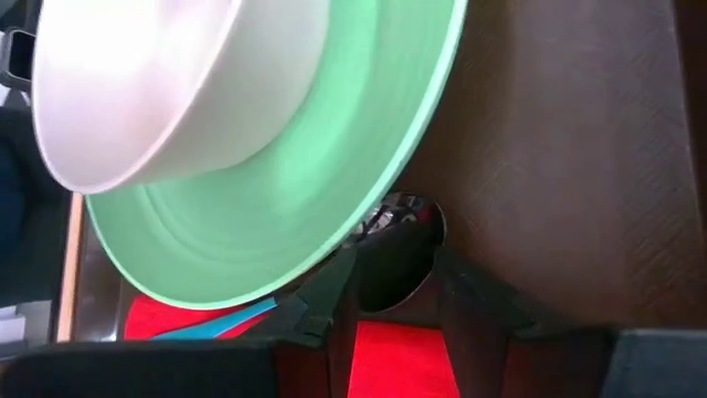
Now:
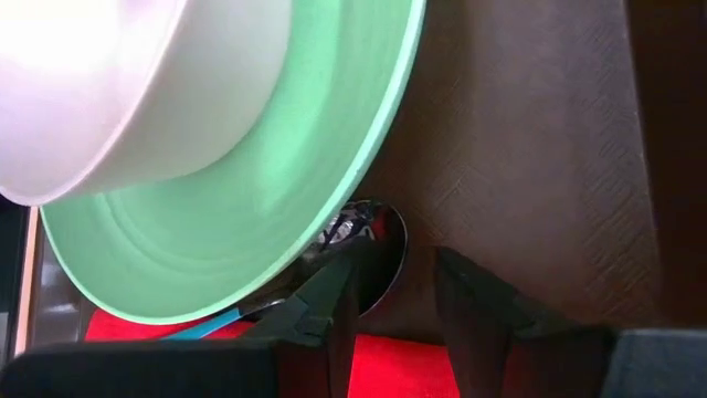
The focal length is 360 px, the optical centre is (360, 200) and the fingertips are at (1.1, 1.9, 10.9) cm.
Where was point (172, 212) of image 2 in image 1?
[207, 204]
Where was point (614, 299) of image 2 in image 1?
[655, 293]
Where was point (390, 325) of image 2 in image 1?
[424, 312]
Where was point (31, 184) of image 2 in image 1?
[84, 175]
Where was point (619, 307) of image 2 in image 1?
[658, 302]
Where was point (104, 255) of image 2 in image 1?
[143, 241]
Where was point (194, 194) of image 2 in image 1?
[229, 186]
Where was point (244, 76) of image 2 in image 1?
[284, 77]
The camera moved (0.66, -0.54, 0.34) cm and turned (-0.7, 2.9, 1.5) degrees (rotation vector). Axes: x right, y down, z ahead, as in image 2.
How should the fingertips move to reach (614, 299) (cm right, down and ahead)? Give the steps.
In image 1: (655, 293)
Lens distortion: small
With the camera's turn undone = (655, 293) rotated by (0.7, -2.9, -1.5) degrees = (627, 278)
Parallax in y = 278 - 299 = -21 px
Pixels from centre = 278 - 200 = 78 px
Depth = (focal length * move down - pixels from centre * move ahead) / parallax = (360 * (-0.54) - 78 * 0.34) / (-21) = (-194.4 - 26.52) / (-21) = -220.92 / (-21) = 10.5 cm
Right of the camera = (x - centre x) * depth / focal length = (614 - 360) * 10.5 / 360 = 7.4 cm
Down from the camera = (y - centre y) * depth / focal length = (299 - 200) * 10.5 / 360 = 2.9 cm
Offset = (right, down, depth) - fingertips = (7.4, 2.9, 10.5) - (1.1, 1.9, 10.9) = (6.3, 1.0, -0.4) cm
Is that point where the fingertips would close? no
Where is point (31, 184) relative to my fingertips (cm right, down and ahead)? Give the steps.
In image 1: (84, 175)
Lens distortion: small
With the camera's turn undone = (84, 175) rotated by (0.7, -2.9, -1.5) degrees = (53, 177)
Parallax in x = 53 - 31 = 22 px
Pixels from centre = 53 - 360 = -307 px
Depth = (focal length * move right - pixels from centre * move ahead) / parallax = (360 * 0.66 - (-307) * 0.34) / 22 = (237.6 - (-104.38)) / 22 = 341.98 / 22 = 15.5 cm
Right of the camera = (x - centre x) * depth / focal length = (31 - 360) * 15.5 / 360 = -14.2 cm
Down from the camera = (y - centre y) * depth / focal length = (184 - 200) * 15.5 / 360 = -0.7 cm
Offset = (right, down, depth) - fingertips = (-14.2, -0.7, 15.5) - (1.1, 1.9, 10.9) = (-15.3, -2.6, 4.6) cm
Is that point where the fingertips would close? no
